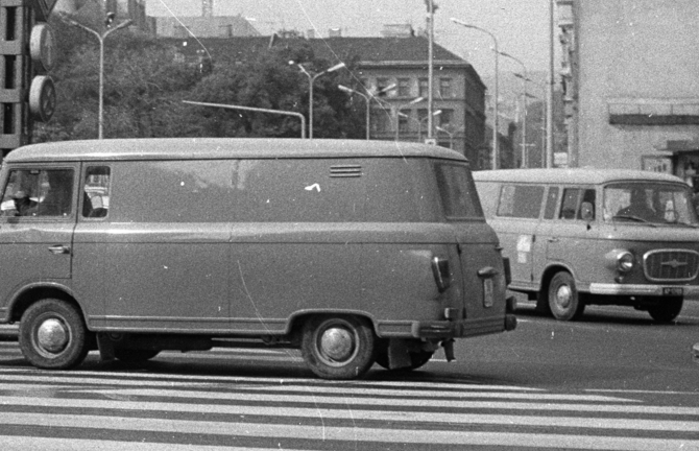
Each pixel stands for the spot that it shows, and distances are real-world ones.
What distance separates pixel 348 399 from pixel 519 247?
41.7 feet

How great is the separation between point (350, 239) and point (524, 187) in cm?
1137

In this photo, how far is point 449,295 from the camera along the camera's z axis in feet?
48.6

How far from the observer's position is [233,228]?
15243 mm

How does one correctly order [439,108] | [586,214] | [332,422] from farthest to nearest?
1. [439,108]
2. [586,214]
3. [332,422]

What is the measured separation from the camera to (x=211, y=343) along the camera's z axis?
1569cm

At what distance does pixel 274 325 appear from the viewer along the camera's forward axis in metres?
15.1

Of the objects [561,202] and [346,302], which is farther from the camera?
[561,202]

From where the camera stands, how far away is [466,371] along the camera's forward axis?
53.1 feet

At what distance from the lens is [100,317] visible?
612 inches

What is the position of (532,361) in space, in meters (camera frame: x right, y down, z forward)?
(1.80, 1.34, 17.51)

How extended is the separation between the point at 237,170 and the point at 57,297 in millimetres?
2021

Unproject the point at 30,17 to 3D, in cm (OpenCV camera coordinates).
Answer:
(-431, -282, 2383)

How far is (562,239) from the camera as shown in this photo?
25.0 metres

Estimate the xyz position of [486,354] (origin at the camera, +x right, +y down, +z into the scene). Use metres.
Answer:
(1.41, 1.33, 18.33)

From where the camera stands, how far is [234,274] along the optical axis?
49.8ft

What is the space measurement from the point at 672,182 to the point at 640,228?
1.50 metres

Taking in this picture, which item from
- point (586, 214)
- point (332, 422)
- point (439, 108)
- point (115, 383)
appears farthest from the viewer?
point (439, 108)

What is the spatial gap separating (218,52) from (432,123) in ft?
30.6

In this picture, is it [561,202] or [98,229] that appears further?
[561,202]

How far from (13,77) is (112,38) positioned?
35.1ft

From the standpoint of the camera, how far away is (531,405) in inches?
514

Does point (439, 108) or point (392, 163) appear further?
point (439, 108)
